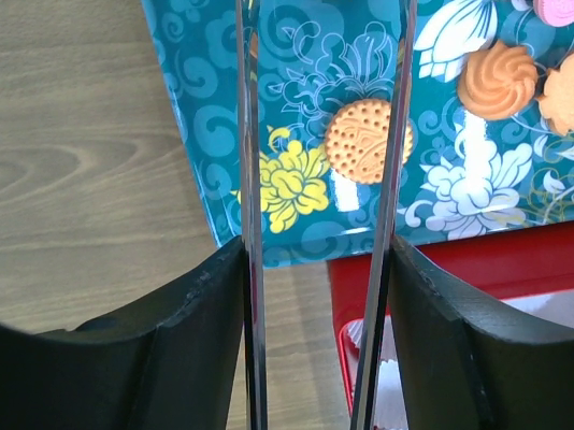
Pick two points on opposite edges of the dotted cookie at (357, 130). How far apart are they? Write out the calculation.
Real size ≈ 4.4 cm
Edge pixels: (351, 179), (361, 100)
Apparent size = √((361 - 351)² + (179 - 100)²) = 80 px
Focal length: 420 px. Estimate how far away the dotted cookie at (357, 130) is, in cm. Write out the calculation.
Depth = focal length × real size / apparent size = 420 × 4.4 / 80 = 23.1 cm
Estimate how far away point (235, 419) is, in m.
0.327
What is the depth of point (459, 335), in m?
0.071
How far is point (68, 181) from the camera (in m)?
0.250
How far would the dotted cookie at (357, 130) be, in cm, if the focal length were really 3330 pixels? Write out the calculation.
Depth = focal length × real size / apparent size = 3330 × 4.4 / 80 = 183.2 cm
